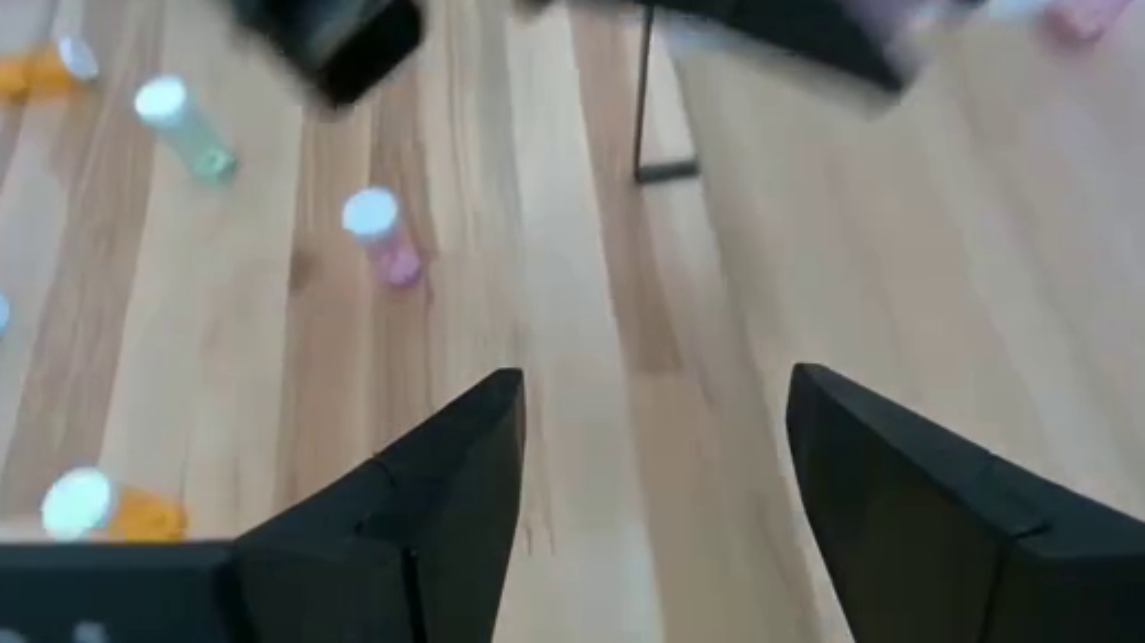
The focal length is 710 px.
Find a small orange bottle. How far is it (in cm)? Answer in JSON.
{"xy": [91, 505], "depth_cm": 27.5}
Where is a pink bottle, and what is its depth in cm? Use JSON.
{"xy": [375, 227], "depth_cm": 33.1}
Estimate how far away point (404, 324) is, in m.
0.376
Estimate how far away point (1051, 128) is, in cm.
24.5
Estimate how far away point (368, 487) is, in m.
0.067
